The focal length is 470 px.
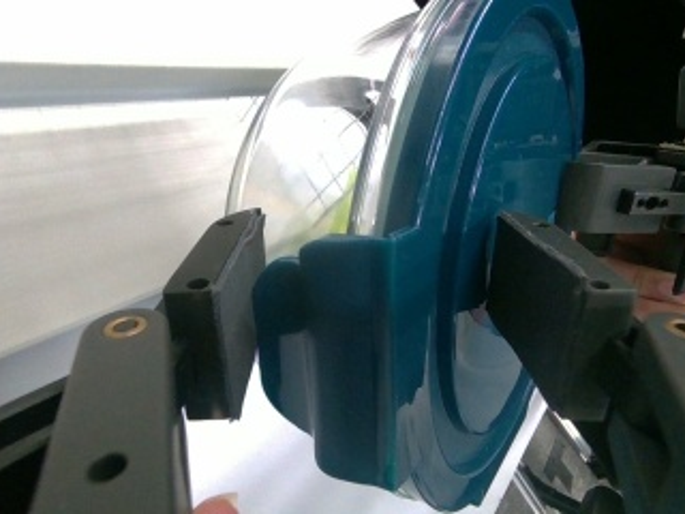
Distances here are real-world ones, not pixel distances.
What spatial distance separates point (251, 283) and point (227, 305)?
0.051ft

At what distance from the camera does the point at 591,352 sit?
0.257 feet

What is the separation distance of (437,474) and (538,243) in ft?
0.20

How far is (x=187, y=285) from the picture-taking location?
0.257ft

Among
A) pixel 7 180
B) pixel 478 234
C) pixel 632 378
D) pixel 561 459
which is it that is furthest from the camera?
pixel 561 459

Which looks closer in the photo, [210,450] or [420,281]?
[420,281]

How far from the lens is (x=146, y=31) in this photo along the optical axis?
406 millimetres

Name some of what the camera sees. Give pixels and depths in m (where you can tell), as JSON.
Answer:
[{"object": "clear bowl", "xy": [324, 150]}, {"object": "teal latch", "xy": [356, 343], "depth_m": 0.084}]

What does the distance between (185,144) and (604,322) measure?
359 mm

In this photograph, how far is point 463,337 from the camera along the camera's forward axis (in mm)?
117

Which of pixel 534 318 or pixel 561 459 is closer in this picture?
pixel 534 318

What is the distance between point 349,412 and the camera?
3.48 inches

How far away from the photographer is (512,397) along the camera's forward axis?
0.17 meters

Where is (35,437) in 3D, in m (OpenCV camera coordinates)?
(-0.044, 0.026, 0.066)

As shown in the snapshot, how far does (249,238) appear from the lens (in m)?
0.10

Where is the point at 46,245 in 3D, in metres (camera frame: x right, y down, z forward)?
(-0.172, -0.007, 0.270)

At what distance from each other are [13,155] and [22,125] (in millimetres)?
25

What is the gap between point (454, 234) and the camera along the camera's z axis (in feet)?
0.33
